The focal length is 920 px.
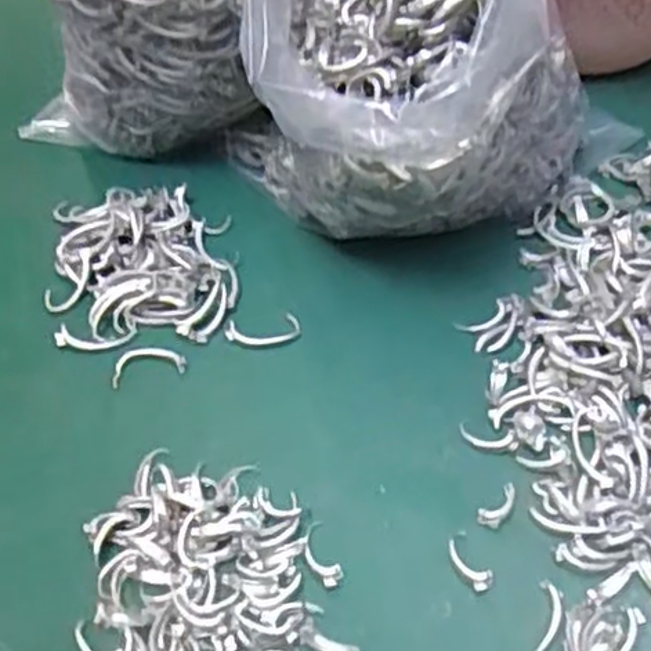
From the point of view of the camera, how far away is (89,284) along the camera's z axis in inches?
15.69

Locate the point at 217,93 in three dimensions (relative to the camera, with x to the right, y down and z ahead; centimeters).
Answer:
(-4.8, -10.4, 40.5)

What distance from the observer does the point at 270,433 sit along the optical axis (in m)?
0.349

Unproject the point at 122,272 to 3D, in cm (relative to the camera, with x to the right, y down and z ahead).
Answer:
(-8.8, -2.3, 39.7)

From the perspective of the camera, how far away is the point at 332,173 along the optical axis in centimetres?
35.1

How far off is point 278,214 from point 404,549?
17.4cm

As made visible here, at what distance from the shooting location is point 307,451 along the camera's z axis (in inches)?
13.56

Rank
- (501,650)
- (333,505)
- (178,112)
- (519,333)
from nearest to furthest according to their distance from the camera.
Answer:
(501,650), (333,505), (519,333), (178,112)

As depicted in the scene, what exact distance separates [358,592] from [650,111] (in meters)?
0.296

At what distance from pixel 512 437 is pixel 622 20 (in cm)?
21.6

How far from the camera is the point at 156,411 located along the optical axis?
0.361 meters

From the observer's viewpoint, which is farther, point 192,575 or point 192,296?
point 192,296

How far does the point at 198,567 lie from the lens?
0.316m

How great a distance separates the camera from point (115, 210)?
0.417 meters

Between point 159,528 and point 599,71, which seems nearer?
point 159,528

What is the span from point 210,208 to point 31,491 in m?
0.157

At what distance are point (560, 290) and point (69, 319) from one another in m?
0.207

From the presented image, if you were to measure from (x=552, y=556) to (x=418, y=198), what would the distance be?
0.136 m

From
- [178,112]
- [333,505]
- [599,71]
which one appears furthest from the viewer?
[599,71]

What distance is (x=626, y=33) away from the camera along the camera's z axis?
435 millimetres

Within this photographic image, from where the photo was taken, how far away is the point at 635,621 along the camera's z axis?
295 millimetres

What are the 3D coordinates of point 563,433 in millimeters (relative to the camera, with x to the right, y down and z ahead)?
(88, 40, 339)

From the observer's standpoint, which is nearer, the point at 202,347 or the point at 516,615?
the point at 516,615
